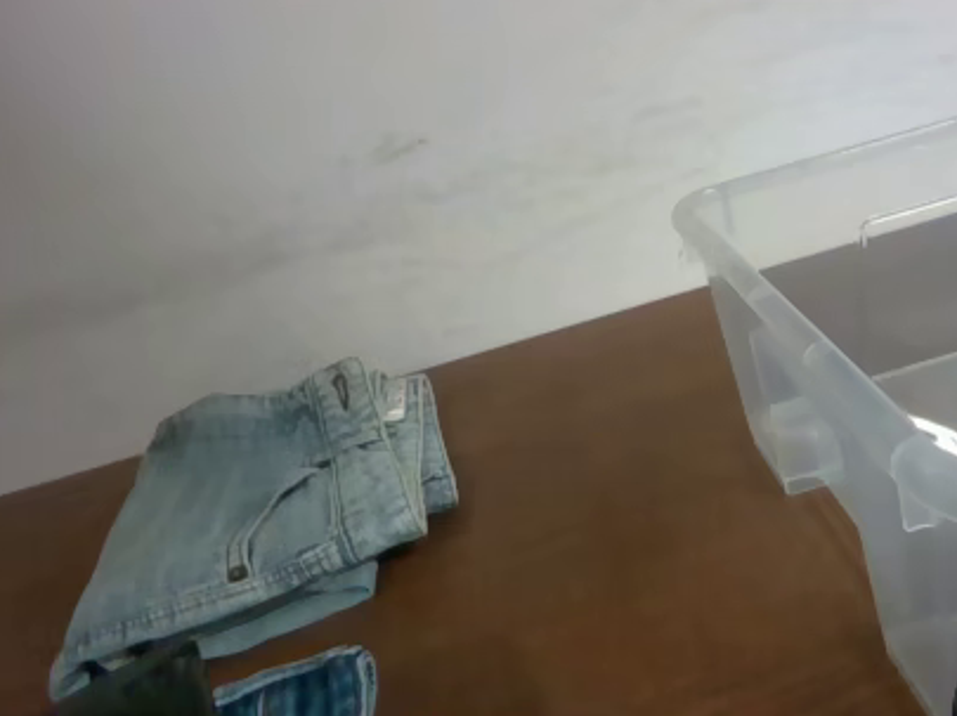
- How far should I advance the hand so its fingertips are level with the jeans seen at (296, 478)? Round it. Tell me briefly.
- 33cm or so.
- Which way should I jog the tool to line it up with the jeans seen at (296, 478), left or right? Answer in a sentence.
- I'd say left.
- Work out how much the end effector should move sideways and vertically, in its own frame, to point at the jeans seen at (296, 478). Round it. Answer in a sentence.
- Move the gripper 18cm left and 18cm down.
